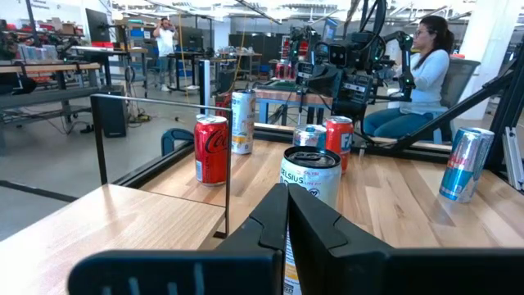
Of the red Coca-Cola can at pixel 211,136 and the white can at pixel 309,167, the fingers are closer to the white can.
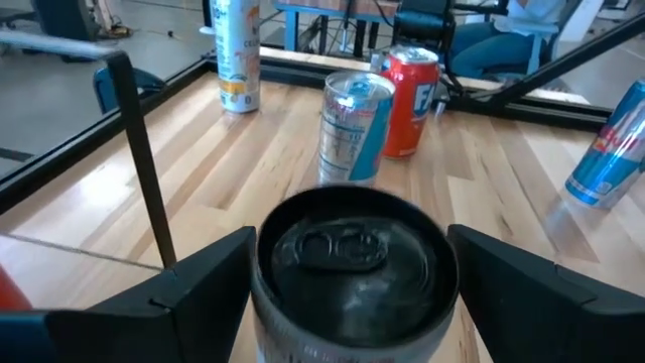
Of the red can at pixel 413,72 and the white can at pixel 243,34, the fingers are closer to the red can.
